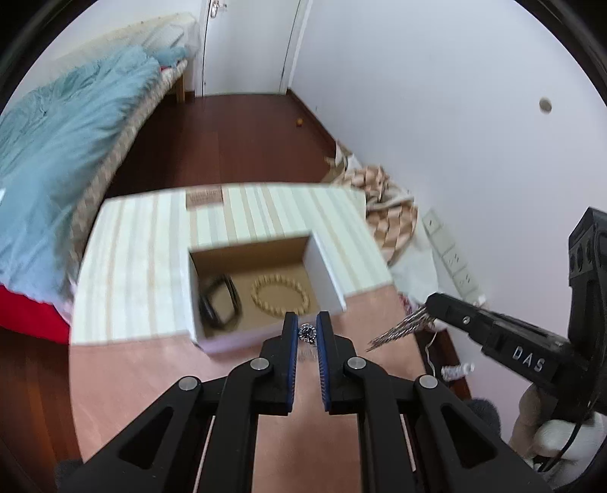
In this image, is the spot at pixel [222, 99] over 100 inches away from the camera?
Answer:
No.
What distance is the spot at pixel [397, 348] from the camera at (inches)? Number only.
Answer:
13
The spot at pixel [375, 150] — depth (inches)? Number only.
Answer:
41
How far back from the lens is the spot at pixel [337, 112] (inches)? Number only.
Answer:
50
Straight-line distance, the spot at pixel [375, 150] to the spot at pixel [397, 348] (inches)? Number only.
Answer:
39
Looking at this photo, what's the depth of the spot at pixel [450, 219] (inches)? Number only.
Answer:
28
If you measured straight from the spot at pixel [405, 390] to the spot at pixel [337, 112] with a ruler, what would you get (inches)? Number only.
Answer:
61
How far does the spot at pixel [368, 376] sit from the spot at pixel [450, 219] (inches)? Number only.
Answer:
33
